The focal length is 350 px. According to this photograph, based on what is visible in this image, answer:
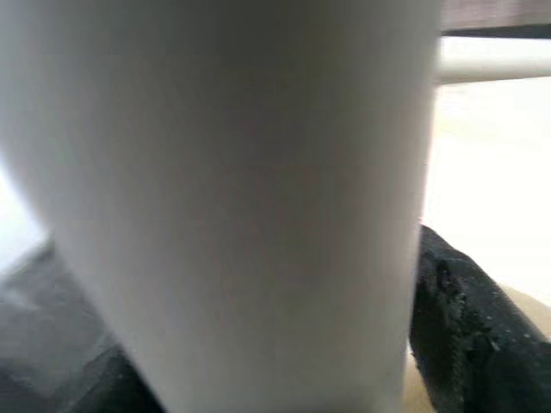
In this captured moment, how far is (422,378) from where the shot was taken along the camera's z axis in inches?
2.80

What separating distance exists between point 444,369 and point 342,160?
4.5cm

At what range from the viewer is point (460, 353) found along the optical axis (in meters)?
0.06

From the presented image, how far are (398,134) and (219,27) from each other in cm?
2.9

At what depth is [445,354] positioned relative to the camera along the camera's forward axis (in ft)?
0.21

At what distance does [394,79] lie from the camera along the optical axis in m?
0.05

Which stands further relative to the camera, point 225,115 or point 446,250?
point 446,250

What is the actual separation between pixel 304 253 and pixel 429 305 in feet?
0.10

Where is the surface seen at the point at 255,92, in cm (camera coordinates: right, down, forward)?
(-0.3, -1.6, 4.8)

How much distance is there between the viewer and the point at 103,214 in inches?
2.19

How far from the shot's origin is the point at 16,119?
0.173ft

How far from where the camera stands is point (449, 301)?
6.3 centimetres

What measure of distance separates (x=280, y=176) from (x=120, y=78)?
2.6cm

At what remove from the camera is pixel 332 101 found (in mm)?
48

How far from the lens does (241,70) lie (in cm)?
4.7

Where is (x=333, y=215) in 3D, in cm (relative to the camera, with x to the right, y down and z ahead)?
(0.9, 0.1, 5.4)

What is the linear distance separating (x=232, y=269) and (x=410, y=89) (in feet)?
0.13

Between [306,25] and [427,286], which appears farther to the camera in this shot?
[427,286]

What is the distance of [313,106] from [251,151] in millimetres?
11

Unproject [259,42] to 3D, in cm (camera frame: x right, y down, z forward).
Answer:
(-0.2, -2.2, 4.6)
